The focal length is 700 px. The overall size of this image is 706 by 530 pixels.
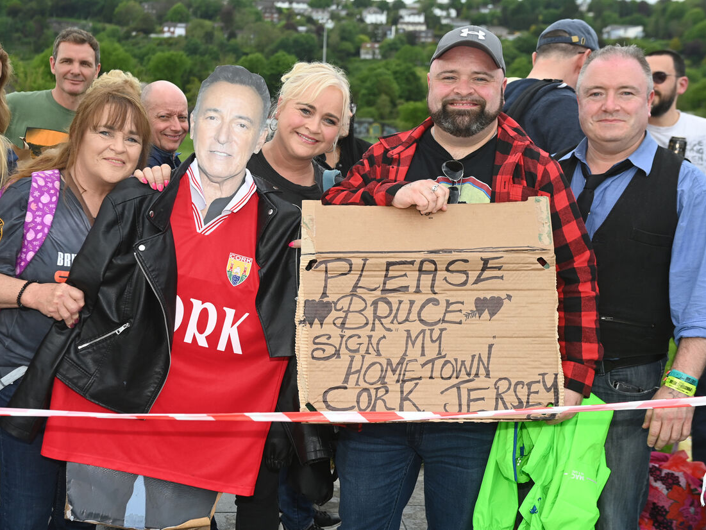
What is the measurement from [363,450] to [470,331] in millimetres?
680

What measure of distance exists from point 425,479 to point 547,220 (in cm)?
117

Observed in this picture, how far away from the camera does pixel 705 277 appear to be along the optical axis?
2558mm

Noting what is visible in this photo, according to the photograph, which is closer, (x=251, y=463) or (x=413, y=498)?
(x=251, y=463)

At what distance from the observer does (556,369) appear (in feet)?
7.89

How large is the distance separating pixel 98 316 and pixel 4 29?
63.8m

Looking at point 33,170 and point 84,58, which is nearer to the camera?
point 33,170

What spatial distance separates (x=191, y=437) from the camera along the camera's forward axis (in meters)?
2.69

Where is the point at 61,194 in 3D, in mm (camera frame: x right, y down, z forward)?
(-1164, -280, 2781)

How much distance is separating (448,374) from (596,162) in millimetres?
1143

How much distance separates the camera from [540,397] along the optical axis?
240 cm

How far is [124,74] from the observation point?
3699 millimetres

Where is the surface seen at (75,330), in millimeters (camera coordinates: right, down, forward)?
(-1012, 237, 2542)

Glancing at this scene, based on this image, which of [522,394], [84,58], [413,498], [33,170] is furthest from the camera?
[84,58]

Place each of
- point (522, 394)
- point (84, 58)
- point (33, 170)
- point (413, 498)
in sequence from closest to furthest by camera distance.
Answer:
point (522, 394) < point (33, 170) < point (413, 498) < point (84, 58)

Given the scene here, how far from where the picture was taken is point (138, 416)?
2.54 meters

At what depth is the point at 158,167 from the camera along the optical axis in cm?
270

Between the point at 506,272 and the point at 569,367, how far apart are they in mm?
436

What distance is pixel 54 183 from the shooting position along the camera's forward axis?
109 inches

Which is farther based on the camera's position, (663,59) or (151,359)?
(663,59)

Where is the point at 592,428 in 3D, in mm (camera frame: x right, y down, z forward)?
(899, 614, 2627)

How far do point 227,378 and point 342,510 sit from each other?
723mm

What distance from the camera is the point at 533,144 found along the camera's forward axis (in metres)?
2.66
